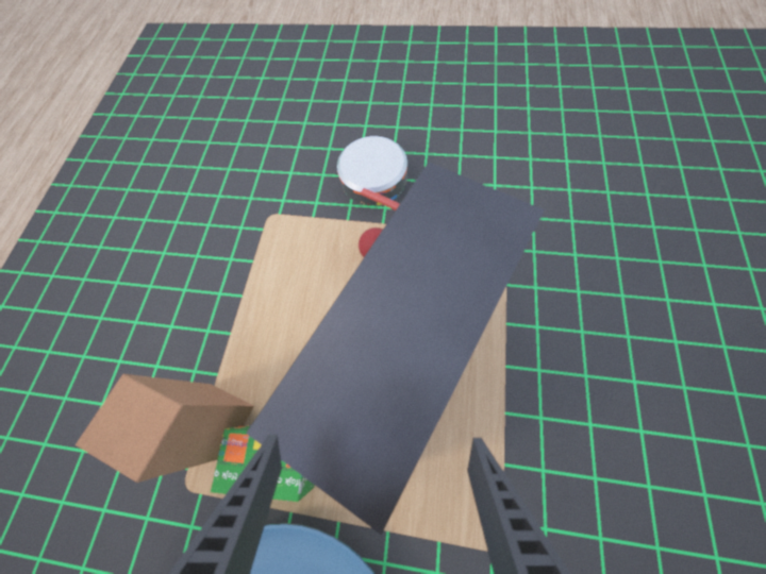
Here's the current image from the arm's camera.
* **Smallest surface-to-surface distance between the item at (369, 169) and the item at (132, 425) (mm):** 258 mm
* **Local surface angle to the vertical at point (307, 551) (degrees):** 67°
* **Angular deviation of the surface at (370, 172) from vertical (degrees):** 90°
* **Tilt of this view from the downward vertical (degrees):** 21°
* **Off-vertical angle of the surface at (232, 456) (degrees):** 90°
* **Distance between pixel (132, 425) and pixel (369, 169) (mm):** 324 mm
